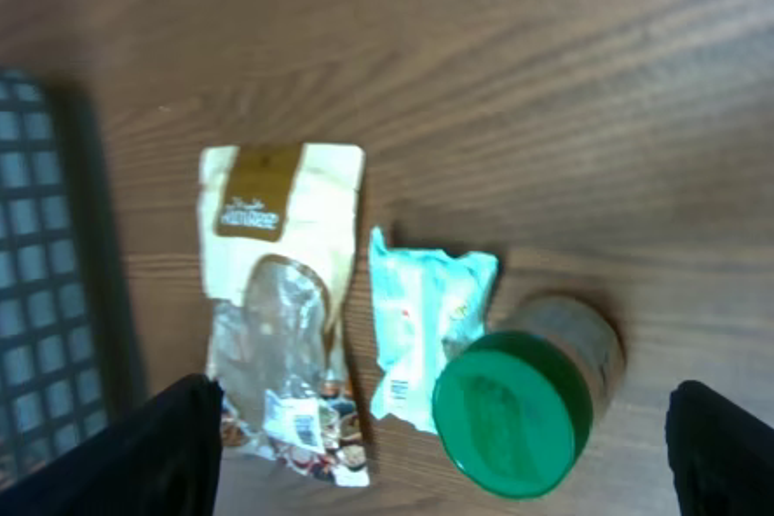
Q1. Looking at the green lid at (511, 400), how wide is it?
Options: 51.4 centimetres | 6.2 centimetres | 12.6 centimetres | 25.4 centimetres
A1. 6.2 centimetres

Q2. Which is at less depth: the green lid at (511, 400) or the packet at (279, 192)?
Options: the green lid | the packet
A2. the green lid

